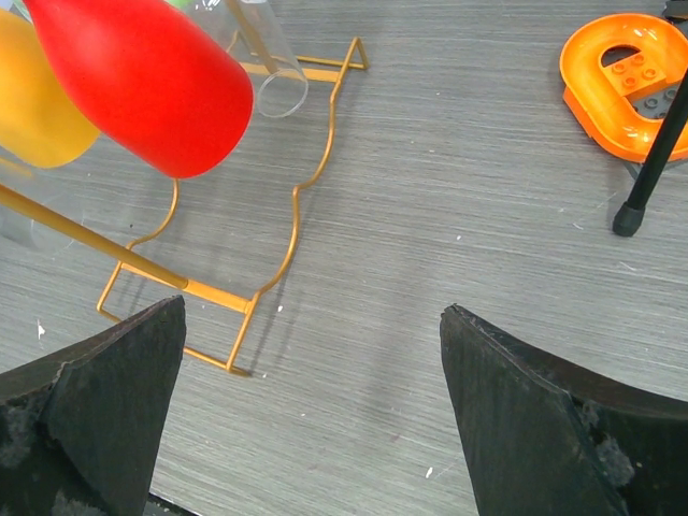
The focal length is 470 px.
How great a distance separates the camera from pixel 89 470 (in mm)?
86

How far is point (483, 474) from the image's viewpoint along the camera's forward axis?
0.113 metres

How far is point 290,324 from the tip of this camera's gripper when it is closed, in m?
0.283

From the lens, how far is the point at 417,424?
377 mm

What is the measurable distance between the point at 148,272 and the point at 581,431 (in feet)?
1.146

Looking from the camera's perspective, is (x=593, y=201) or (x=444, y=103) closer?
(x=593, y=201)

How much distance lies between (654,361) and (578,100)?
0.219 m

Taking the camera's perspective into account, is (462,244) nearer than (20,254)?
Yes

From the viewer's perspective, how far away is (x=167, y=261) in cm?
47.7

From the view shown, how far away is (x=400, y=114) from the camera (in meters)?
0.469

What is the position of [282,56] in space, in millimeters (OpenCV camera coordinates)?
(-59, -191, 437)

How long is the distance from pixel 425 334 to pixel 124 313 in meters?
0.306

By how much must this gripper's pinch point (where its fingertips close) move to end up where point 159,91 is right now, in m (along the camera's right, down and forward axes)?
(-0.078, -0.099, 0.072)

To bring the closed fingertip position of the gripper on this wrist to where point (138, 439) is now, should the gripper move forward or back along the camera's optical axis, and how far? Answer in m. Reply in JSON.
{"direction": "back", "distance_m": 0.039}

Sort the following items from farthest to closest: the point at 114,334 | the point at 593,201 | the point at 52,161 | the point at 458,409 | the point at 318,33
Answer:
the point at 318,33 > the point at 593,201 > the point at 52,161 > the point at 458,409 > the point at 114,334

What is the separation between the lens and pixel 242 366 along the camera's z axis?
1.390 ft

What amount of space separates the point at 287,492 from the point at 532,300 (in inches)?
10.11

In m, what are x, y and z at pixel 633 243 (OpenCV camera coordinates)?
(0.232, -0.012, 0.384)

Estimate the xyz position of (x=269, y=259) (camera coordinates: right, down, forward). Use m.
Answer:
(-0.074, 0.002, 0.452)

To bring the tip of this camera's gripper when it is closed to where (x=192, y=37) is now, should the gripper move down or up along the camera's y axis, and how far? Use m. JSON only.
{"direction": "up", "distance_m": 0.130}

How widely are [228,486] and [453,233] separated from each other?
295 mm

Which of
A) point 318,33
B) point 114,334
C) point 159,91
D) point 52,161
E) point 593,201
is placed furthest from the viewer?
point 318,33

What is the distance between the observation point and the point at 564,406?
3.01 inches

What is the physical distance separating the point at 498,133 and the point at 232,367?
327mm

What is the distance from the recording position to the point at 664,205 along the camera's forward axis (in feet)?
1.274

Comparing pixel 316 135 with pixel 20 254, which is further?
pixel 20 254

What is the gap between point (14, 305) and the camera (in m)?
0.505
